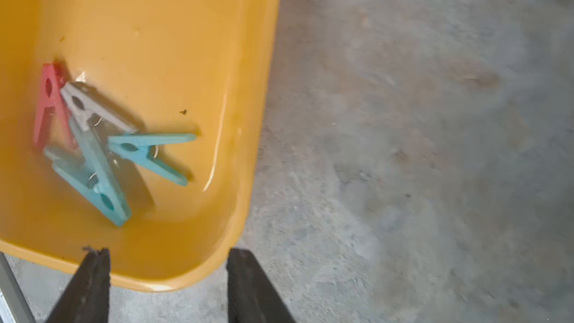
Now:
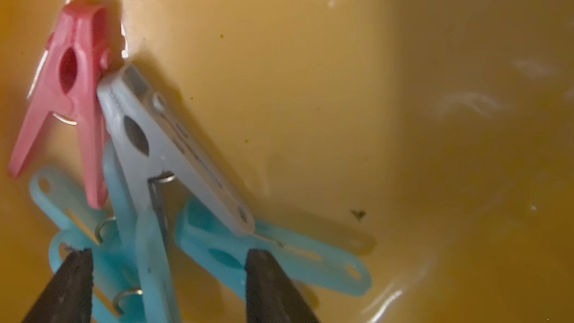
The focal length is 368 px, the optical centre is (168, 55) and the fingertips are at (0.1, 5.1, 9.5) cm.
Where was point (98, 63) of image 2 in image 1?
[59, 81]
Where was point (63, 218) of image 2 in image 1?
[57, 157]
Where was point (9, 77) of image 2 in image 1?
[27, 101]
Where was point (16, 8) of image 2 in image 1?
[27, 72]
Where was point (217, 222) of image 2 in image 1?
[122, 131]
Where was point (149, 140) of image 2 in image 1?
[83, 102]
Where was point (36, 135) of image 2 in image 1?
[42, 121]
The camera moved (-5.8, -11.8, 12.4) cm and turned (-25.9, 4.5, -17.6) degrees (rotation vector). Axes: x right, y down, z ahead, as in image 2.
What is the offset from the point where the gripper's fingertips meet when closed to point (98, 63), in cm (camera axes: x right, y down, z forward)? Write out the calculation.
Match in image 1: (59, 81)
Lens distortion: small
With the camera's turn undone = (59, 81) rotated by (25.9, -4.5, 17.6) degrees = (39, -137)
Parallax in y = -137 − 63 = -200 px
Pixels from centre = -137 − 55 = -192 px
Depth = (focal length × move down − pixels from centre × move ahead) ÷ parallax = (368 × (-11.8) − (-192) × 12.4) ÷ (-200) = (-4342.4 − (-2380.8)) ÷ (-200) = -1961.6 ÷ (-200) = 9.8 cm
Right of the camera = (x − centre x) × depth ÷ focal length = (98 − 168) × 9.8 ÷ 368 = -1.9 cm
Down from the camera = (y − centre y) × depth ÷ focal length = (63 − 55) × 9.8 ÷ 368 = 0.2 cm
Offset = (right, down, depth) − fingertips = (-1.9, 0.2, 9.8) − (0.1, 5.1, 9.5) = (-2.0, -4.9, 0.3) cm
Between the fingers? no
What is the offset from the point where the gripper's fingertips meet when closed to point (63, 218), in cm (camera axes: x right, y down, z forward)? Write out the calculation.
Match in image 1: (57, 157)
Lens distortion: small
With the camera's turn undone = (57, 157) rotated by (25.9, -4.5, 17.6) degrees = (24, -54)
Parallax in y = -54 − 218 = -272 px
Pixels from centre = -54 − 55 = -109 px
Depth = (focal length × move down − pixels from centre × move ahead) ÷ parallax = (368 × (-11.8) − (-109) × 12.4) ÷ (-272) = (-4342.4 − (-1351.6)) ÷ (-272) = -2990.8 ÷ (-272) = 11.0 cm
Right of the camera ≈ -3.1 cm
Down from the camera ≈ 4.5 cm
Offset = (right, down, depth) − fingertips = (-3.1, 4.5, 11.0) − (0.1, 5.1, 9.5) = (-3.2, -0.6, 1.5) cm
Between the fingers? no
